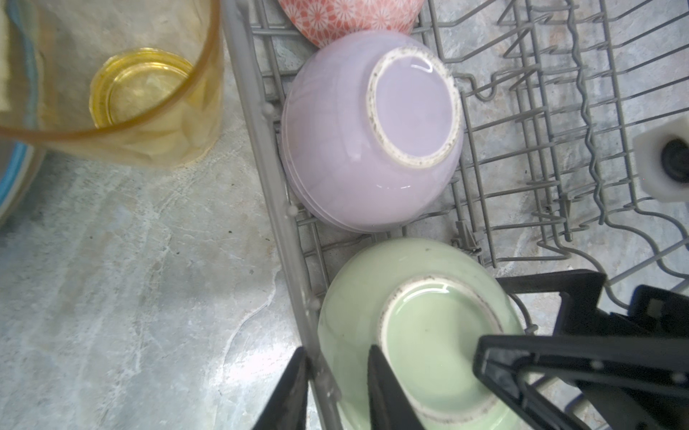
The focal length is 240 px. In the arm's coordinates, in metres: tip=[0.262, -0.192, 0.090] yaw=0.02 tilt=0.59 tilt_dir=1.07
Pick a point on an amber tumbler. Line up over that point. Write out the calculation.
Amber tumbler: pixel (178, 123)
Going straight down, the gripper lands at: (325, 341)
Gap right in the picture: about -0.055 m
Gap up in the picture: about 0.082 m
Picture right, in the arm's axes = (cos(yaw), sin(yaw)) = (cos(0.02), sin(0.02)) = (1.000, 0.020)
Picture up, in the arm's axes = (-sin(yaw), cos(yaw)) = (-0.020, 1.000)
Move = gap right * picture right + gap up * picture up = -0.055 * (1.000, 0.020) + 0.082 * (-0.020, 1.000) = (-0.057, 0.081) m
Target = tip + move = (0.262, -0.192) + (-0.057, 0.081) = (0.205, -0.111) m
Distance to move = sqrt((-0.057)^2 + 0.081^2) = 0.099 m
Lined up before the move (within 0.02 m)? 0.099 >= 0.02, so no
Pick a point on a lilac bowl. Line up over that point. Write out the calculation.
Lilac bowl: pixel (336, 149)
Going straight down, the gripper lands at: (325, 341)
Gap right in the picture: about 0.005 m
Gap up in the picture: about 0.083 m
Picture right, in the arm's axes = (cos(yaw), sin(yaw)) = (cos(0.02), sin(0.02)) = (1.000, 0.020)
Picture up, in the arm's axes = (-sin(yaw), cos(yaw)) = (-0.020, 1.000)
Move = gap right * picture right + gap up * picture up = 0.005 * (1.000, 0.020) + 0.083 * (-0.020, 1.000) = (0.003, 0.083) m
Target = tip + move = (0.262, -0.192) + (0.003, 0.083) = (0.265, -0.109) m
Distance to move = sqrt(0.003^2 + 0.083^2) = 0.083 m
Lined up before the move (within 0.02 m)? 0.083 >= 0.02, so no
